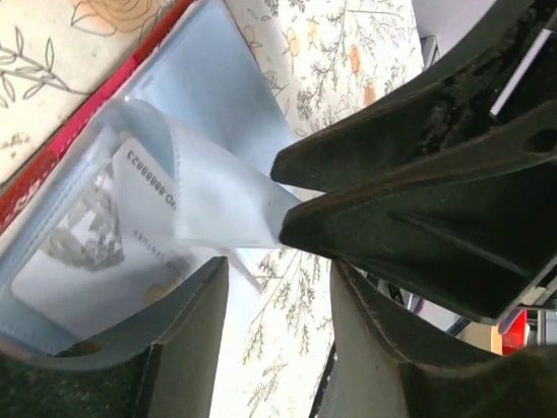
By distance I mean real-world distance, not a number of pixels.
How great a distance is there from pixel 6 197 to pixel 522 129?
0.141 meters

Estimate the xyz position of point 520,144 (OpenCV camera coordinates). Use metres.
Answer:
(0.068, -0.018, 0.120)

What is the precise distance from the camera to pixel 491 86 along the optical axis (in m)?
0.163

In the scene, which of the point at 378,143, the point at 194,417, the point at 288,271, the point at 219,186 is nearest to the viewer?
the point at 194,417

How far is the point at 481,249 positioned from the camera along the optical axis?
0.138 meters

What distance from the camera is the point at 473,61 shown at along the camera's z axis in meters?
0.157

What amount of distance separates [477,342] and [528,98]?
1.880 feet

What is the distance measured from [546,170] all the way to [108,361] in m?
0.128

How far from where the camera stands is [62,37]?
12.6 cm

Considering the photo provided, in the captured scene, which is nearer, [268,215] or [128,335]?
[128,335]

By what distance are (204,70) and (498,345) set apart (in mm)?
699

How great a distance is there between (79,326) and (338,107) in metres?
0.222

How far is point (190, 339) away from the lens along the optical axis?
0.089 meters

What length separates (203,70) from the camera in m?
0.168

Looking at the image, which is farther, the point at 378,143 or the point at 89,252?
the point at 378,143

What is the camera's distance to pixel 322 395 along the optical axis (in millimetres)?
263

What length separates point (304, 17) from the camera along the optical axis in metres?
0.253

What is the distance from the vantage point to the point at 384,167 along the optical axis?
7.01 inches

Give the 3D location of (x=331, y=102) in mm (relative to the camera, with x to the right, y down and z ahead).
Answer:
(35, -69, 284)

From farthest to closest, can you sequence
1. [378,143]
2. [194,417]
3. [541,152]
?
[378,143]
[541,152]
[194,417]

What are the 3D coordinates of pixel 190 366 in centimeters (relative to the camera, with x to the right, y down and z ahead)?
(-1.8, 3.2, 8.9)

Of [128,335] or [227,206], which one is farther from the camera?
[227,206]

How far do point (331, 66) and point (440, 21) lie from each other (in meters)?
0.330
